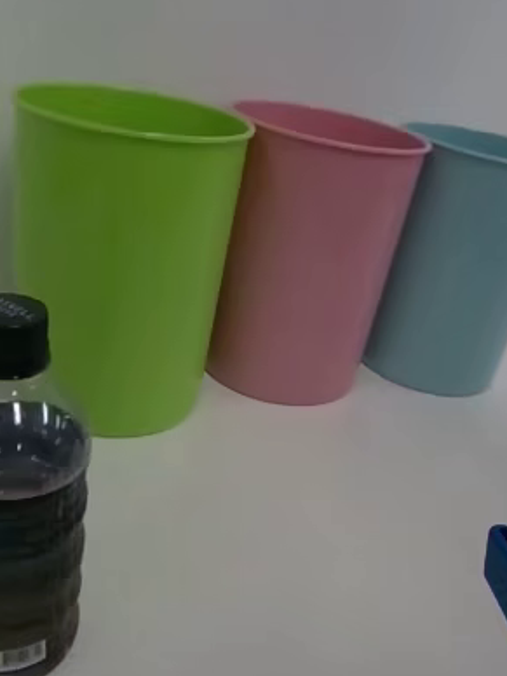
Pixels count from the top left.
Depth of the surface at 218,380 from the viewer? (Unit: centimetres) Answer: 61.3 cm
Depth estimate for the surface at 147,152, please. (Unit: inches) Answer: 16.1 in
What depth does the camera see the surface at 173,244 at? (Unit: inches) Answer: 17.7 in
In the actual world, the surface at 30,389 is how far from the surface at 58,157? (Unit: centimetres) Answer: 20.1 cm
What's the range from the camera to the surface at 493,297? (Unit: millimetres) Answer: 626 mm
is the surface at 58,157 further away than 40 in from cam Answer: No
